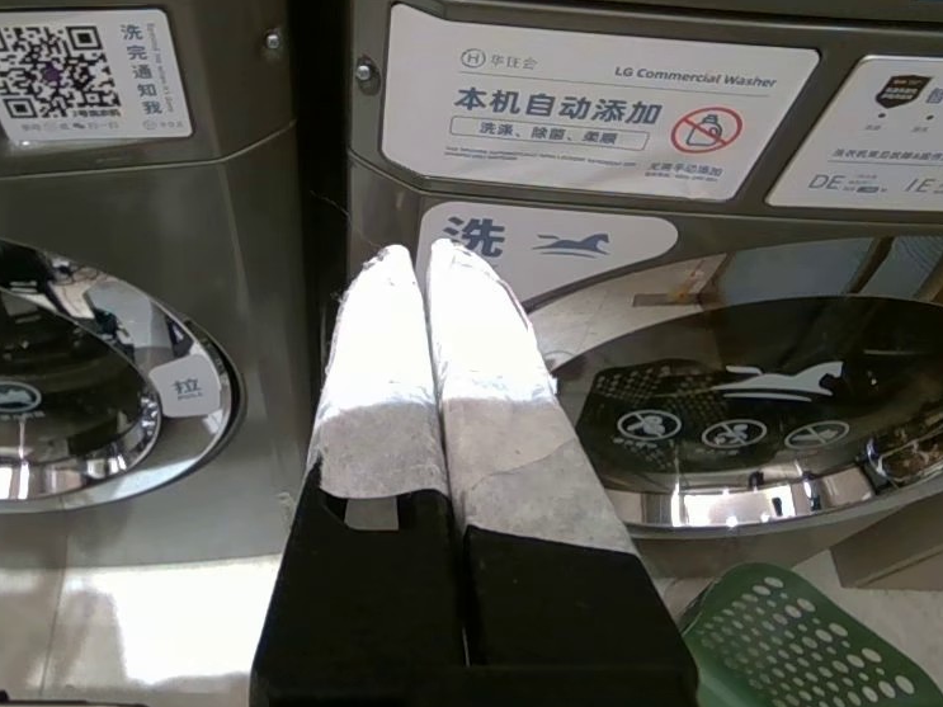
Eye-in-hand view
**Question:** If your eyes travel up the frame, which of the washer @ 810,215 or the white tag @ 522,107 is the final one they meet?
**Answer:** The white tag.

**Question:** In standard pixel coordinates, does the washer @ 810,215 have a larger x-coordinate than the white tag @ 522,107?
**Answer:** Yes.

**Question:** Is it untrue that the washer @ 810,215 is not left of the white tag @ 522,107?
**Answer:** No.

